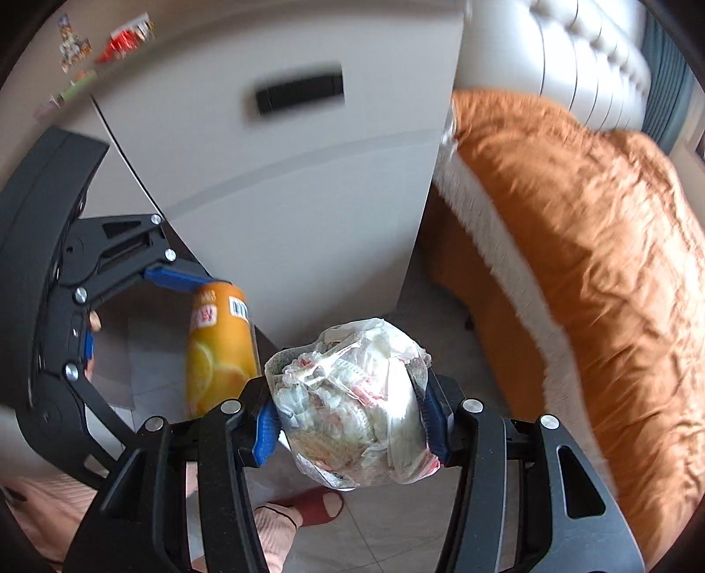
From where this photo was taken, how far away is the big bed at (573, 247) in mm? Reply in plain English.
Around 322 millimetres.
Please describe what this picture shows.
A black gripper holds a crumpled, translucent plastic bundle in a bedroom, with a second gripper holding an orange container at the left, a white cabinet behind, and a bed with an orange cover at the right.
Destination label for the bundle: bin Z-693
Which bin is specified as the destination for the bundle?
Bin Z-693
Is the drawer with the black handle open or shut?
The drawer is shut.
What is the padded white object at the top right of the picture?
It is a tufted headboard.
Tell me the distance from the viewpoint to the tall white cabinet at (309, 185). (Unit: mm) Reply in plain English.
276 millimetres from the camera.
